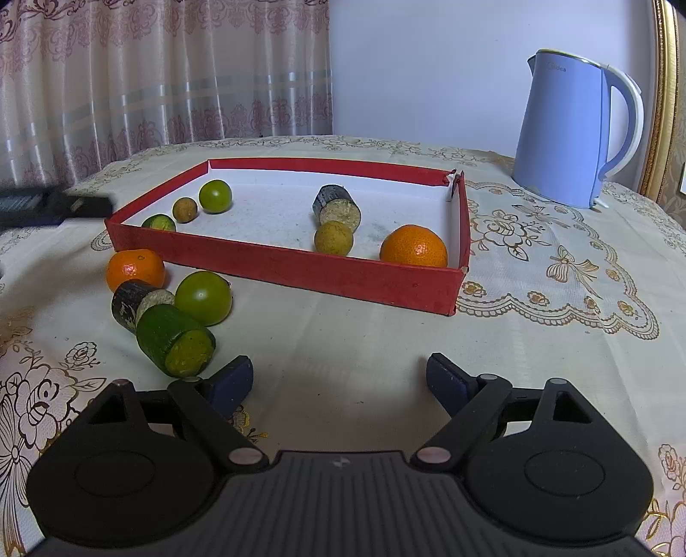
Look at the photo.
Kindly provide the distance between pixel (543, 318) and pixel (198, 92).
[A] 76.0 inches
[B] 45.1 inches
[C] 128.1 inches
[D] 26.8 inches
B

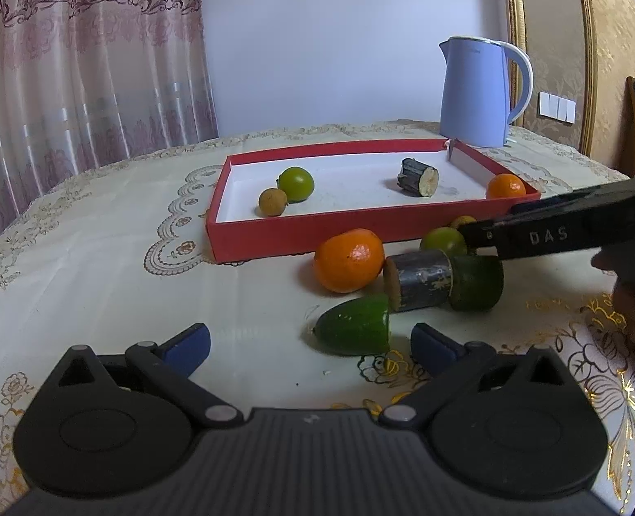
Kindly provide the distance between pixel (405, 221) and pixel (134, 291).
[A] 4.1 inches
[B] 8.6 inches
B

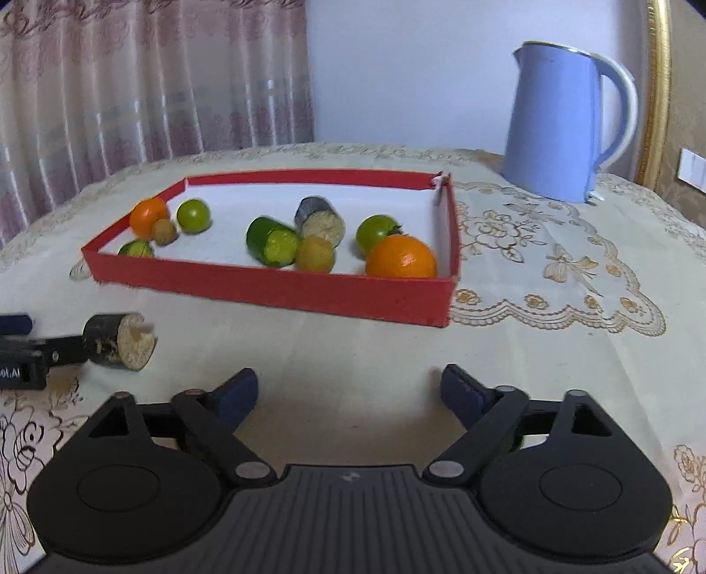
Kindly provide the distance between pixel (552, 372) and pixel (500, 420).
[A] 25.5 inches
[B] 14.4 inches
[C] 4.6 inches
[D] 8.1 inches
C

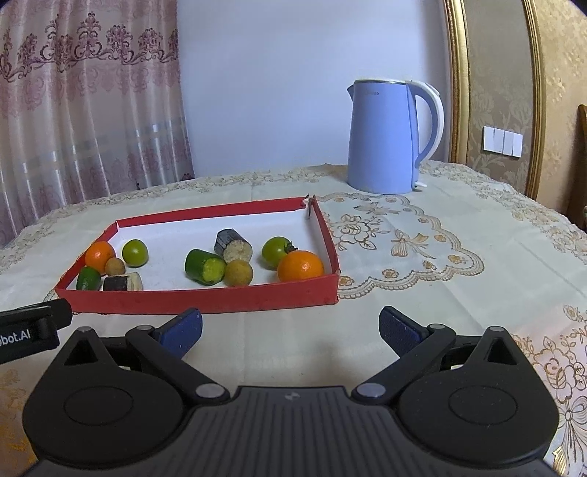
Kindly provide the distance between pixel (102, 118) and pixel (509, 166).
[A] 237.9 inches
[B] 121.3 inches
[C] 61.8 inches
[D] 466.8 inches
C

